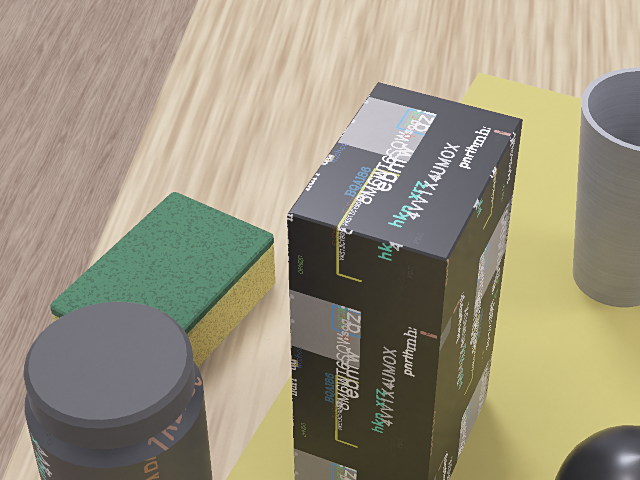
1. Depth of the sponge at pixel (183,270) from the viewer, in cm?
63.7
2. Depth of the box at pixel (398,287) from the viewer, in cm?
46.8
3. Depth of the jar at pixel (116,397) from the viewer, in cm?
43.1
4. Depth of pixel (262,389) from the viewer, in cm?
62.8
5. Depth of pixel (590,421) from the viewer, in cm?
61.2
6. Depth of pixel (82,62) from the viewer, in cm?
220.3
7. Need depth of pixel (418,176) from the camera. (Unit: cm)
48.1
